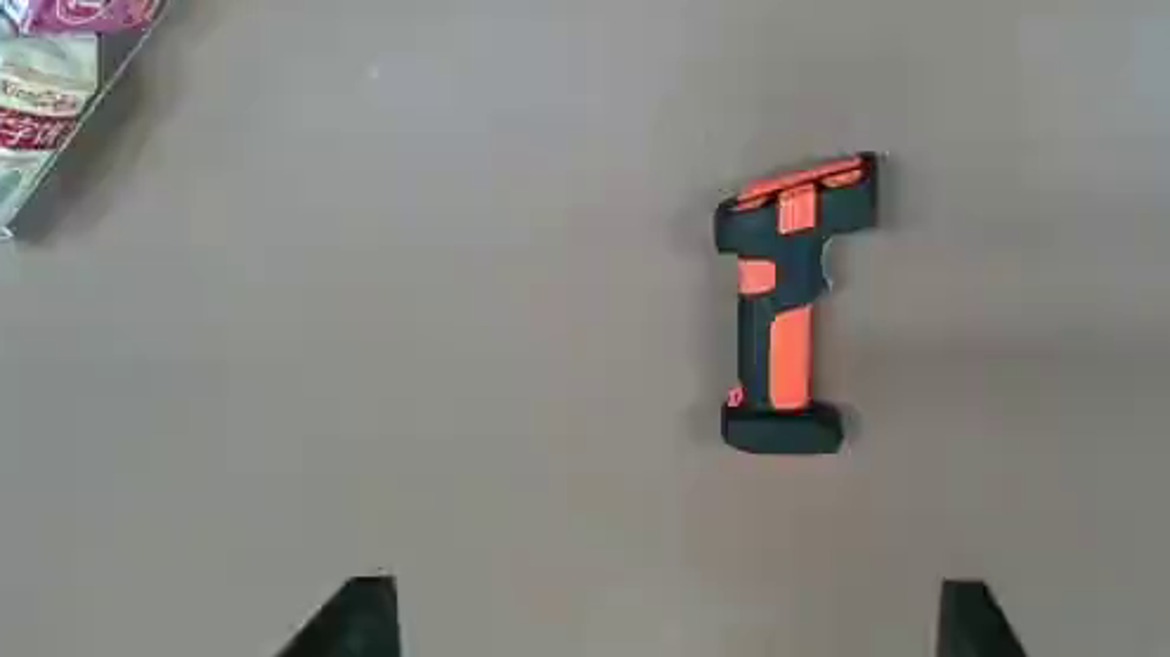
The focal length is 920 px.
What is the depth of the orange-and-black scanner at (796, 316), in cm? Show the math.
Actual size ≈ 18.6 cm
Endpoints: (796, 168), (796, 454)
Size in the image = 454 - 168 = 286 px
Depth = focal length · actual size / size in the image = 920 · 18.6 / 286 = 59.8 cm
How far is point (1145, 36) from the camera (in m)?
0.573
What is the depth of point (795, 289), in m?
0.565
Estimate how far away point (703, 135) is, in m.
0.593
